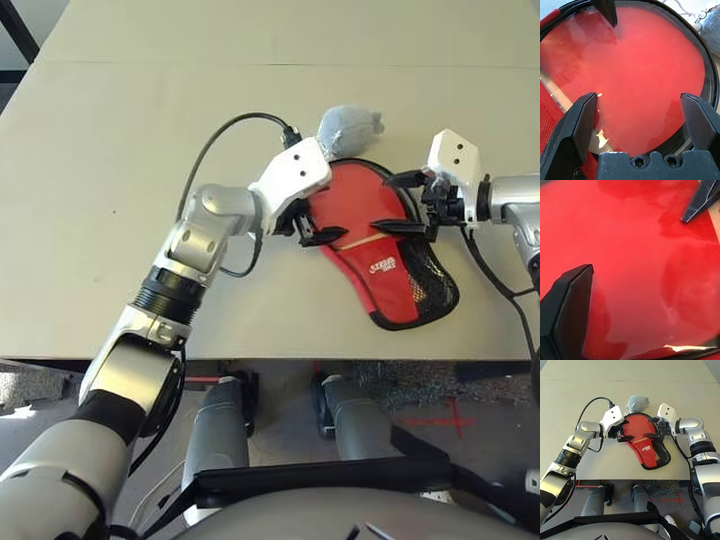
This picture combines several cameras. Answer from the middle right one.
[request] Tell me how far it is between the paddle at pixel (x=614, y=247) and pixel (x=631, y=313).
[reply] About 40 mm.
[request] Tell me how far it is between pixel (x=569, y=327) and pixel (x=562, y=221).
[reply] About 86 mm.
[request] Tell me how far it is between pixel (x=585, y=249) and pixel (x=547, y=309).
[reply] About 64 mm.
[request] Tell me how far it is between pixel (x=680, y=331) and pixel (x=571, y=188).
[reply] About 115 mm.
[request] Are the camera and pixel (x=571, y=188) more than 90 mm apart? Return a boolean.
[reply] True
